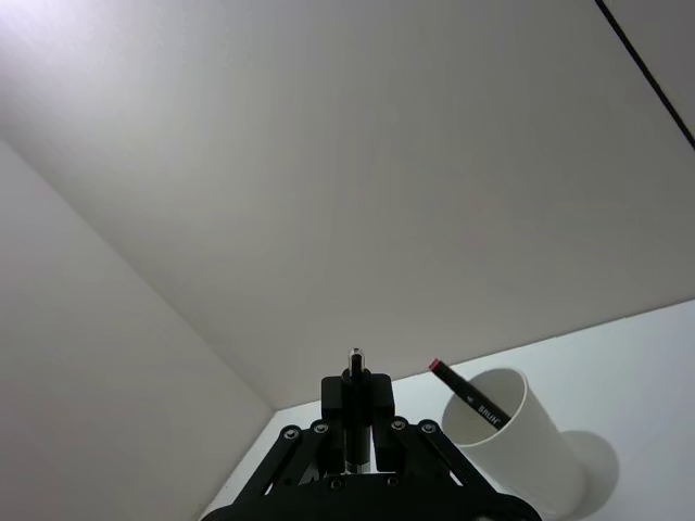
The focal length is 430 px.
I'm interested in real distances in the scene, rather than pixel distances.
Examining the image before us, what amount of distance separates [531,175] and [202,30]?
43.3 centimetres

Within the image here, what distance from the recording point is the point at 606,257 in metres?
0.469

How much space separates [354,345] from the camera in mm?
768

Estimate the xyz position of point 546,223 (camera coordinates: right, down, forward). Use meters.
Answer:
(0.226, -0.043, 0.477)

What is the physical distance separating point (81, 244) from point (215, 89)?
0.537 meters

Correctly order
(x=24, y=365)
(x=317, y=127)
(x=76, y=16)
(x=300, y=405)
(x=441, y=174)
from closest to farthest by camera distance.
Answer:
(x=441, y=174) < (x=317, y=127) < (x=76, y=16) < (x=24, y=365) < (x=300, y=405)

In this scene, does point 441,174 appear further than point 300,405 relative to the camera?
No

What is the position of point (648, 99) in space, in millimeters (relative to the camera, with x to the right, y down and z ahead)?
(264, -141, 368)

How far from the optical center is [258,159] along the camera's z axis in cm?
61.2

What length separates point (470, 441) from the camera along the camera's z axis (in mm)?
395

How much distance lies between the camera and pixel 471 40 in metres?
0.403

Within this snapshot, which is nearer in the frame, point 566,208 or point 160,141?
point 566,208

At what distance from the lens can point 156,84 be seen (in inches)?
24.25

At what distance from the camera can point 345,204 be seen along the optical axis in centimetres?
59.2

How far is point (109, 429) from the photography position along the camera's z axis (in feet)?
2.669

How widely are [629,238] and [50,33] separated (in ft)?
2.786

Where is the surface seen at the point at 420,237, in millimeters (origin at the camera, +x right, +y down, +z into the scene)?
(100, -32, 569)

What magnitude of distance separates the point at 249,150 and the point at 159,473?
0.666 metres

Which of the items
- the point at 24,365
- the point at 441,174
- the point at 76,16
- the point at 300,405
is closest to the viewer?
the point at 441,174

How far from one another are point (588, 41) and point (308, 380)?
765 mm

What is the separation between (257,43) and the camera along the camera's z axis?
50.7cm

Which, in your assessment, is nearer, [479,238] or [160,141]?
[479,238]

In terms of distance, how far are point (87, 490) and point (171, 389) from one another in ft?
0.729
